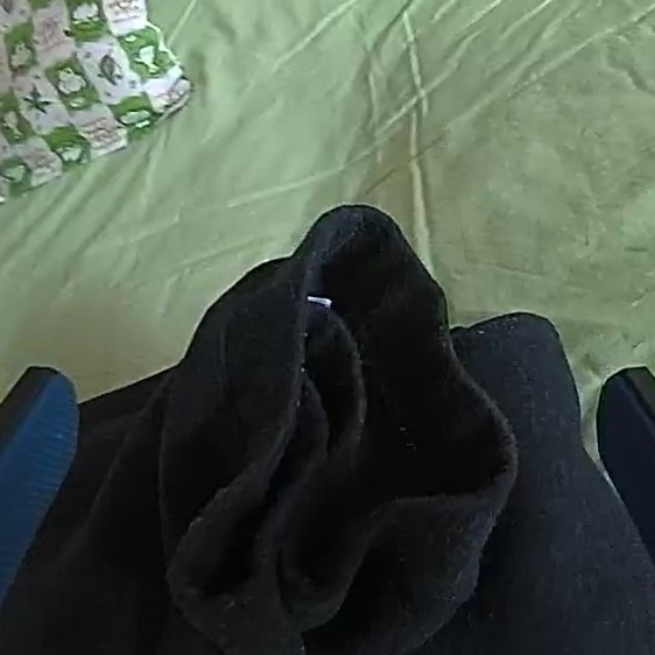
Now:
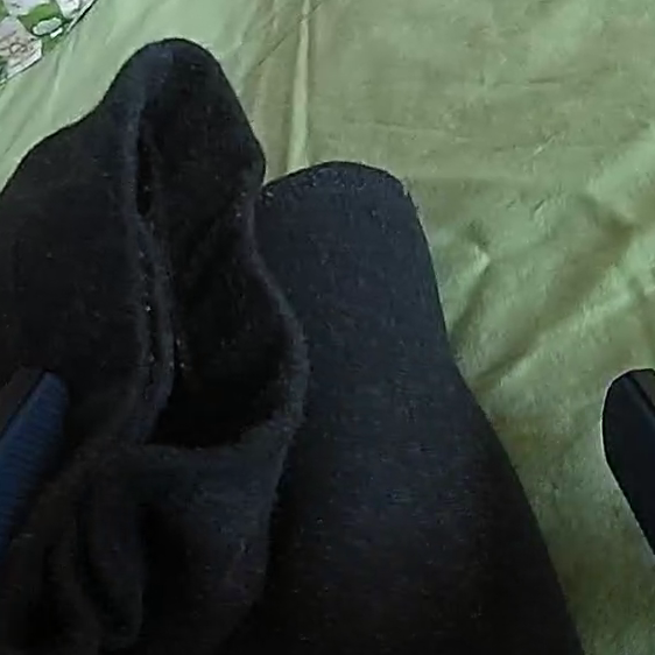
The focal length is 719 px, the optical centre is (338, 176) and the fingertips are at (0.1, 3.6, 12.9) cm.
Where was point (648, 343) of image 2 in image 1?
out of view
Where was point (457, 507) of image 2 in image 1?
[609, 535]
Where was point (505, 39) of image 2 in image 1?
[602, 210]
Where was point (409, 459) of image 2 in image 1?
[581, 506]
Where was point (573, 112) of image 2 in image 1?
out of view
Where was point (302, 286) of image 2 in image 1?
[510, 396]
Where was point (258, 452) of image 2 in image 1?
[483, 500]
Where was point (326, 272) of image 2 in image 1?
[526, 387]
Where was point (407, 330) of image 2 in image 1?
[573, 426]
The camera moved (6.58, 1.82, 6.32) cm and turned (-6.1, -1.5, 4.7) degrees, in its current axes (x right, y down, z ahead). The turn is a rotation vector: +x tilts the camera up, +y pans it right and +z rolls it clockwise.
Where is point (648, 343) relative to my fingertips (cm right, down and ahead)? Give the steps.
Same point in image 1: out of view, so can't triangulate
Depth by eye ≈ 13.0 cm
Right of the camera ≈ 6.1 cm
Down from the camera ≈ 3.3 cm
Offset = (right, down, depth) - fingertips = (6.1, 3.3, 13.0) - (0.1, 3.6, 12.9) = (6.0, -0.3, 0.1) cm
Would the fingertips close on that exact spot? no
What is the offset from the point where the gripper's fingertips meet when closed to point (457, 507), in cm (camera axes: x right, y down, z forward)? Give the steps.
Same point in image 1: (609, 535)
Lens distortion: too large to triangulate
Depth by eye ≈ 11.0 cm
Right of the camera ≈ 2.0 cm
Down from the camera ≈ 5.5 cm
Offset = (right, down, depth) - fingertips = (2.0, 5.5, 11.0) - (0.1, 3.6, 12.9) = (1.9, 1.9, -1.9) cm
Would the fingertips close on that exact spot? maybe
